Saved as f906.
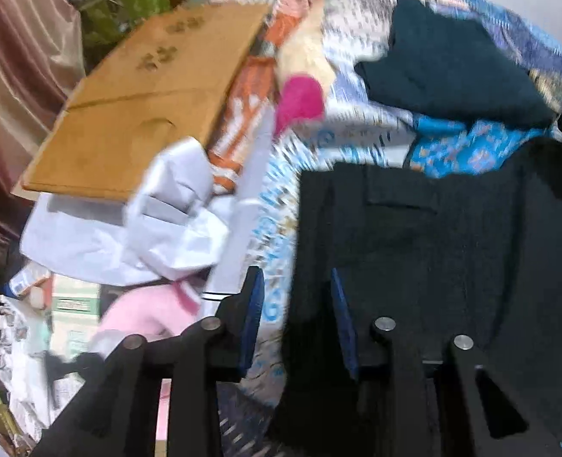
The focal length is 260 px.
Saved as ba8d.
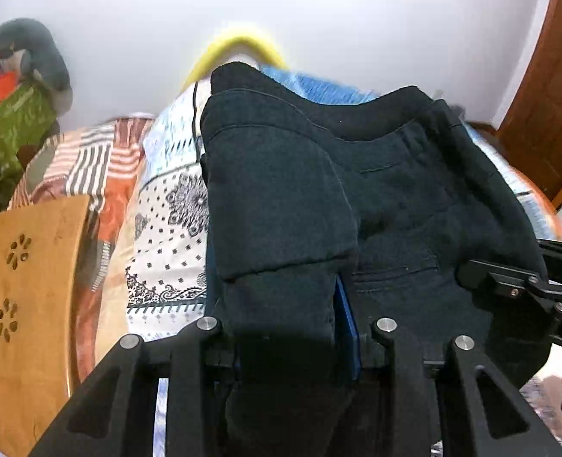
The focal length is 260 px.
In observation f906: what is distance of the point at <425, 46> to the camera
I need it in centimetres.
25.7 cm
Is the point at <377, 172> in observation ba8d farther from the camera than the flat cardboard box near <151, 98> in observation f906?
no
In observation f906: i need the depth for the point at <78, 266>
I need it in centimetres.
30.6 cm
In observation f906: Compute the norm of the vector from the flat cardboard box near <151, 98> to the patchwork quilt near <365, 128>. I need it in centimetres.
28.7 cm
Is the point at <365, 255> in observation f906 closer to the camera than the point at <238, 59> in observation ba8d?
yes
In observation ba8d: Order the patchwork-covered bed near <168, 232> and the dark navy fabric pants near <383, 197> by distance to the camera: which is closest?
the dark navy fabric pants
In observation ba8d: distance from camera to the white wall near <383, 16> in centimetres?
91.3 cm
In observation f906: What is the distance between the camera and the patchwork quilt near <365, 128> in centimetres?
19.3 cm
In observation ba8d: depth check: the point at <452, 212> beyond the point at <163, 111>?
no
